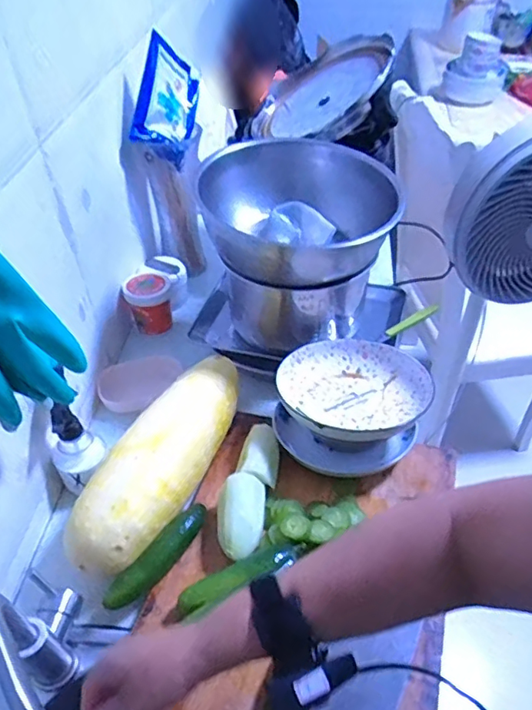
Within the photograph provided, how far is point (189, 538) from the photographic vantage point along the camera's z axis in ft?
1.978

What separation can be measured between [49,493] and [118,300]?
359mm

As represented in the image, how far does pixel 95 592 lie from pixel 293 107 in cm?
85.9

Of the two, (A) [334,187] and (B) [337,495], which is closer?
(B) [337,495]

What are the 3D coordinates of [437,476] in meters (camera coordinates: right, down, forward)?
(0.230, 0.165, 0.697)

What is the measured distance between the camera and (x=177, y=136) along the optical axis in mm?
1004

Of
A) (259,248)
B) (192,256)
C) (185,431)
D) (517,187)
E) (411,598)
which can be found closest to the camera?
(411,598)

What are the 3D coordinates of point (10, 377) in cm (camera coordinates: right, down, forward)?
(-22.0, 2.4, 47.5)

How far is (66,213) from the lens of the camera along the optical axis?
29.96 inches

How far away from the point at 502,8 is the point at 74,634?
2725mm

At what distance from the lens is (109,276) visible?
0.900 metres

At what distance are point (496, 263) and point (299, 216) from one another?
351 mm

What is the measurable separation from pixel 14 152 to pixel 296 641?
0.579m

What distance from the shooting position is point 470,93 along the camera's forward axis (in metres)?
1.868

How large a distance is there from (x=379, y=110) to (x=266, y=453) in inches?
23.03

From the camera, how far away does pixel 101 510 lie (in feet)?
1.855

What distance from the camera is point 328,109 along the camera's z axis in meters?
0.968

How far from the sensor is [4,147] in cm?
61.5

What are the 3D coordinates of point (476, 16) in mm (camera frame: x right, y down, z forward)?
(817, -1261, 2382)

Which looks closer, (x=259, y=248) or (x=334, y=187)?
(x=259, y=248)

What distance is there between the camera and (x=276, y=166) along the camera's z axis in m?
0.880

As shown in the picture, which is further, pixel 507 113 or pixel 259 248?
pixel 507 113

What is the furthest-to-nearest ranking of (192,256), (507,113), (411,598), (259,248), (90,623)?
1. (507,113)
2. (192,256)
3. (259,248)
4. (90,623)
5. (411,598)
